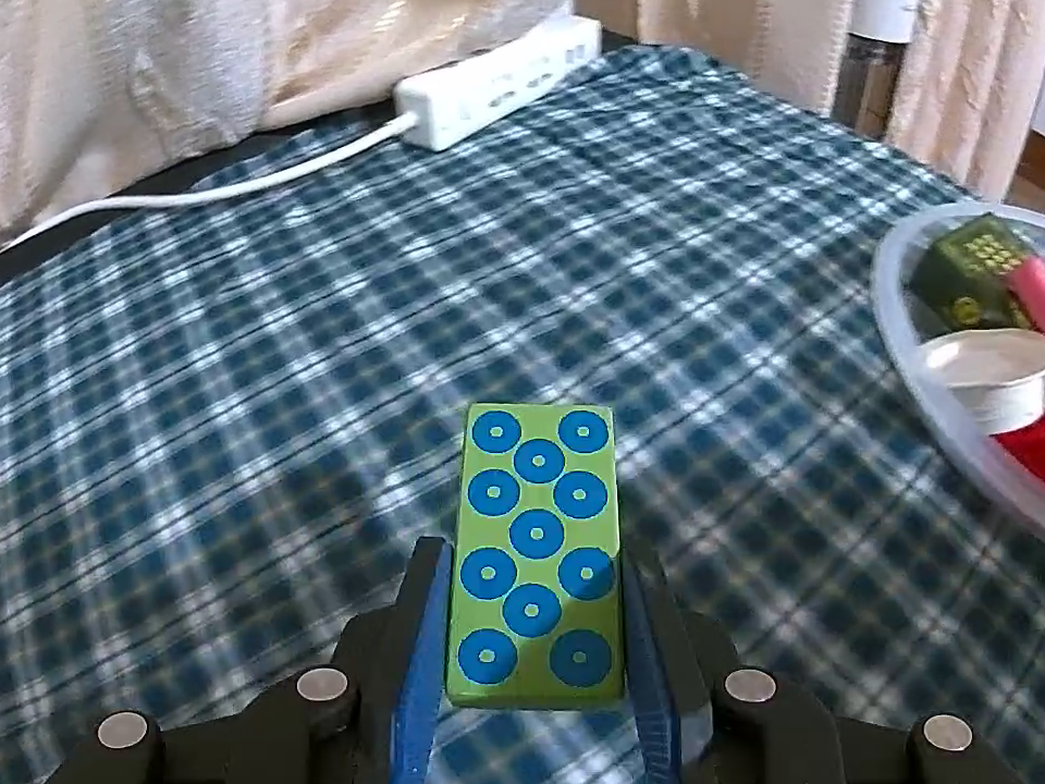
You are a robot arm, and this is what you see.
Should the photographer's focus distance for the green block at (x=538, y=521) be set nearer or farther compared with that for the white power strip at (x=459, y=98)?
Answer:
nearer
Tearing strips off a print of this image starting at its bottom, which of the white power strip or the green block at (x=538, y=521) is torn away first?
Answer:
the green block
